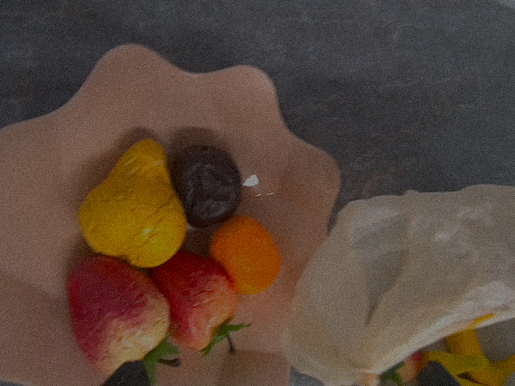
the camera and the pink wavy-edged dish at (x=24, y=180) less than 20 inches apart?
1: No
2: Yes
2: Yes

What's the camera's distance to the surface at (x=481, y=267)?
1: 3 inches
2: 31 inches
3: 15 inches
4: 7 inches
4: 7 inches

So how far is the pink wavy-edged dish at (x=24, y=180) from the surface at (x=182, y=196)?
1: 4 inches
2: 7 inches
1: 4 inches

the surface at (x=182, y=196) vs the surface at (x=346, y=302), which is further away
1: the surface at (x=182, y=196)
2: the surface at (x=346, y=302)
1: the surface at (x=182, y=196)

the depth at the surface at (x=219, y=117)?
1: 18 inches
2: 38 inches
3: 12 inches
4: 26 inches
3: 12 inches

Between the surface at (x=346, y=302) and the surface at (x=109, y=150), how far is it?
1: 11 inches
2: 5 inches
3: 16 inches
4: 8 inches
4: 8 inches

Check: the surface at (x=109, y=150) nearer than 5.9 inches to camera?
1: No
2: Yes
1: No

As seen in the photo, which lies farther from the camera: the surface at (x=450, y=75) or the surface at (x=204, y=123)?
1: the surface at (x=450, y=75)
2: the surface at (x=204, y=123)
1: the surface at (x=450, y=75)

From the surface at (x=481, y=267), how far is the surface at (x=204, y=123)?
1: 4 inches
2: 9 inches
2: 9 inches

